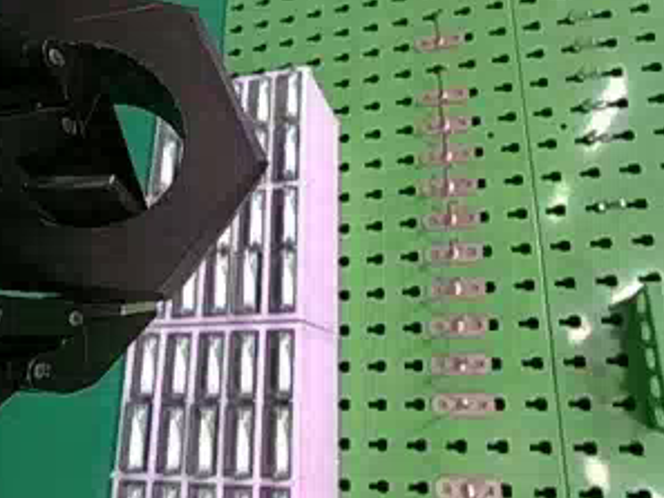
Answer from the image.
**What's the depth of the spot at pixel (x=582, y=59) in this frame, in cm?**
Looks like 67 cm.

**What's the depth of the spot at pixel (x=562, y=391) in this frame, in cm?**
Looks like 57 cm.

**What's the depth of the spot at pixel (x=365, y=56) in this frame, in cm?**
Looks like 79 cm.

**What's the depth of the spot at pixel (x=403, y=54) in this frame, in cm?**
Looks like 76 cm.

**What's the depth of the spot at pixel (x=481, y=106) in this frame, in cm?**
Looks like 70 cm.

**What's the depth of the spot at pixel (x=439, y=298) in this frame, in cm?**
Looks like 64 cm.

